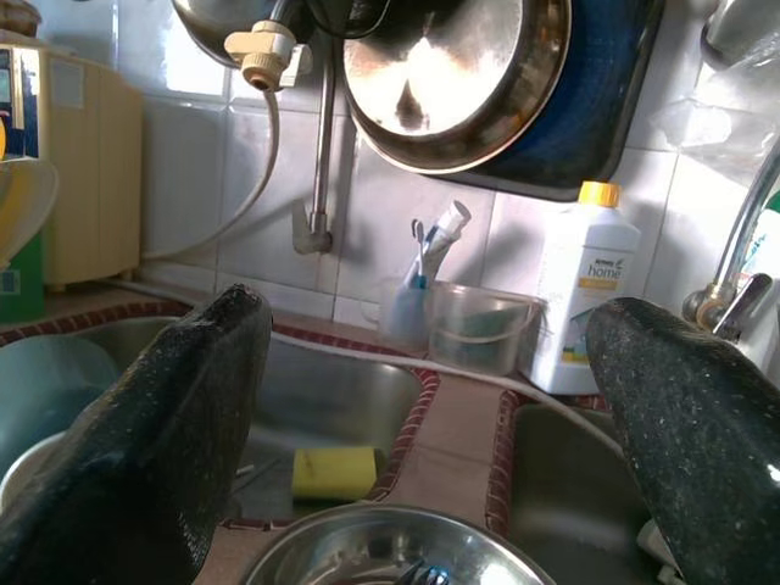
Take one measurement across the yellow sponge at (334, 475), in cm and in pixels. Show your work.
Actual size ~ 6.2 cm
Edge pixels: (334, 447), (334, 499)
Size in the image = 499 - 447 = 52 px
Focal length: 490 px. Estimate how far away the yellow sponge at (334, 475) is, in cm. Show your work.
Depth = focal length * actual size / size in the image = 490 * 6.2 / 52 = 58.4 cm
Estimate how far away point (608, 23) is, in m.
0.49
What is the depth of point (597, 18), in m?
0.49
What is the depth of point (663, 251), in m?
0.57
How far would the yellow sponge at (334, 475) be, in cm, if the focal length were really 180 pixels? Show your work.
Depth = focal length * actual size / size in the image = 180 * 6.2 / 52 = 21.5 cm
